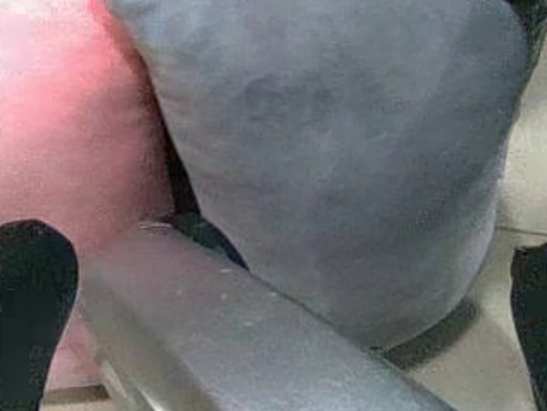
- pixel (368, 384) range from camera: 21.8 cm.
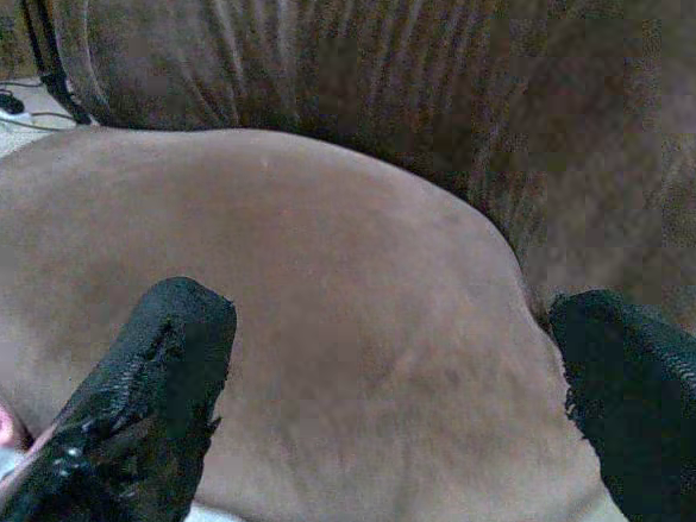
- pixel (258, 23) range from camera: 68.6 cm.
